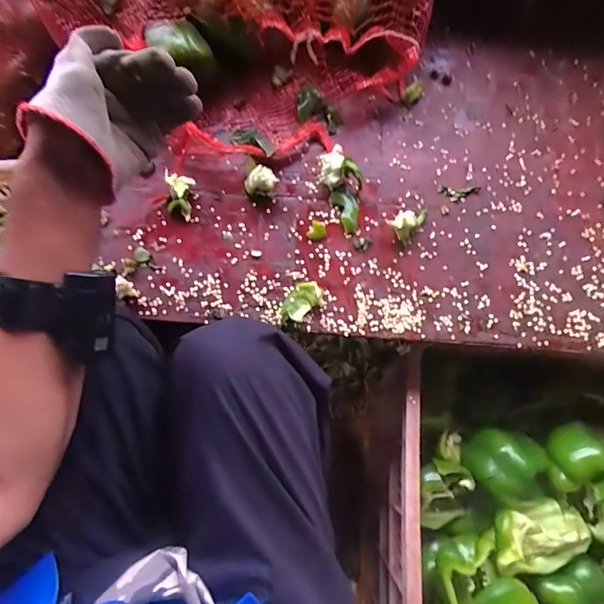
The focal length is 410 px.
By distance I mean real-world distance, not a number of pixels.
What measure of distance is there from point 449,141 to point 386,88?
0.343ft

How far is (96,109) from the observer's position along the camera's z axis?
302 mm

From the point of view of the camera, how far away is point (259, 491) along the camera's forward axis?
35.7cm

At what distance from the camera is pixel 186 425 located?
384mm

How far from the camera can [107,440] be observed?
0.361 meters

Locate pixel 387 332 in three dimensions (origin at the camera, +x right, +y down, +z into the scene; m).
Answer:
(0.094, 0.034, 0.455)

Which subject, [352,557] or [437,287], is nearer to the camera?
[437,287]

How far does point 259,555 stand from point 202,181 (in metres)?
0.405

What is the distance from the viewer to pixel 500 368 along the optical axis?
1.729ft

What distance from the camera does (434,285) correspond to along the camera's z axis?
0.465 metres

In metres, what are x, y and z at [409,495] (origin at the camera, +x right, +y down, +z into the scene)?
(0.122, 0.218, 0.463)

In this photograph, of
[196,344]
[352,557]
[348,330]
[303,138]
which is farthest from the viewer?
[352,557]

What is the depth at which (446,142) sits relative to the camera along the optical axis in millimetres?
514

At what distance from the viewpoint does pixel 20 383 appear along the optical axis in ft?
1.019

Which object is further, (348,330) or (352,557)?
(352,557)

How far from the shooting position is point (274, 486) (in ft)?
1.193

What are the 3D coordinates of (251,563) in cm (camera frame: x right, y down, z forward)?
(-4.1, 21.3, 33.4)

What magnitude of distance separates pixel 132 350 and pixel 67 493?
0.428 feet

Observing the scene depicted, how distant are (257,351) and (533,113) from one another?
1.519 ft

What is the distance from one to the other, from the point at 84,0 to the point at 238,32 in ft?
0.919

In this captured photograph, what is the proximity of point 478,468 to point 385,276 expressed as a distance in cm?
25.3

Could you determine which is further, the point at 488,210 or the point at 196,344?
the point at 488,210

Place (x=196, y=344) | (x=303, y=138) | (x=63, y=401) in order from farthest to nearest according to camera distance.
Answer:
(x=303, y=138)
(x=196, y=344)
(x=63, y=401)
